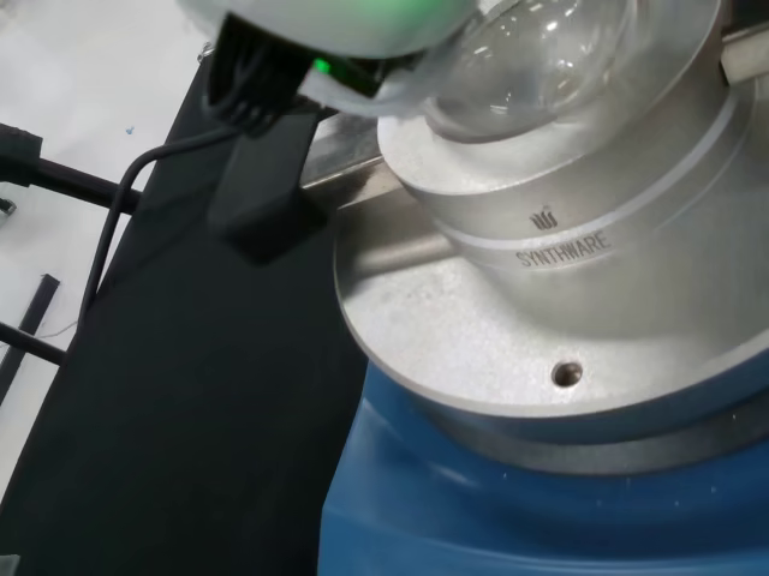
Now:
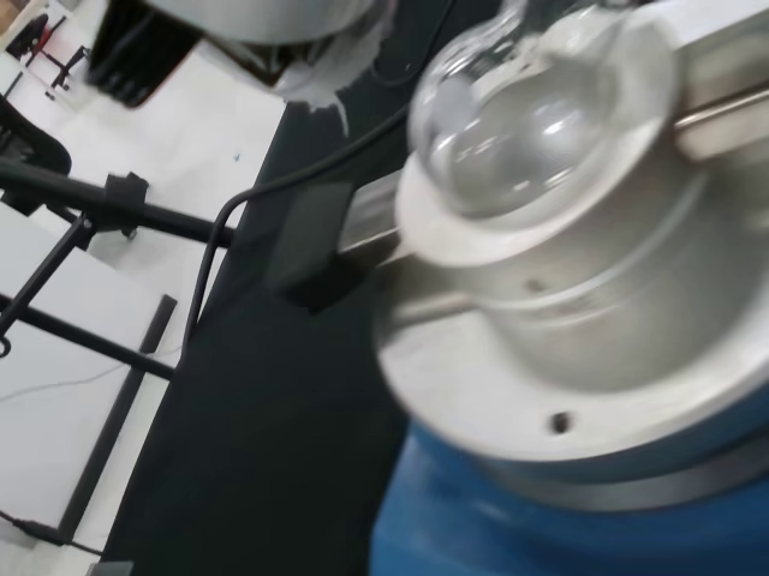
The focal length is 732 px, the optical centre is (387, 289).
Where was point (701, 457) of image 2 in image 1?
[720, 413]
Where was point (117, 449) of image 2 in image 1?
out of view
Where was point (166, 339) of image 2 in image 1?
[47, 322]
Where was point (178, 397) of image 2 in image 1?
[72, 373]
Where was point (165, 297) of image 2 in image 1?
[46, 276]
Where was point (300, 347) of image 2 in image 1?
[218, 317]
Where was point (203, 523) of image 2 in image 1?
[101, 507]
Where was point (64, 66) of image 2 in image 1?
out of view
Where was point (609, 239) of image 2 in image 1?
[633, 168]
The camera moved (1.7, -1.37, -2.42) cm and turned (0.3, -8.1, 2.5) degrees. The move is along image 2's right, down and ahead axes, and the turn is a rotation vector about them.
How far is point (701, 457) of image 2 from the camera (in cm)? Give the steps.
Same point in image 1: (720, 413)
Lens distortion: small
With the camera's turn undone = (720, 413) rotated by (-0.3, 8.1, -2.5) degrees = (861, 409)
Shift in x = 861 - 701 = 160 px
Pixels from centre = 861 - 387 = 474 px
Depth = (focal length * move right - pixels from centre * move ahead) / shift = (732 * 1.7 - 474 * (-2.42)) / 160 = (1244.4 - (-1147.08)) / 160 = 2391.48 / 160 = 14.9 cm
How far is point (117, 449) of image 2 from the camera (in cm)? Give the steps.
Same point in image 1: out of view, so can't triangulate
Depth ~ 241.6 cm
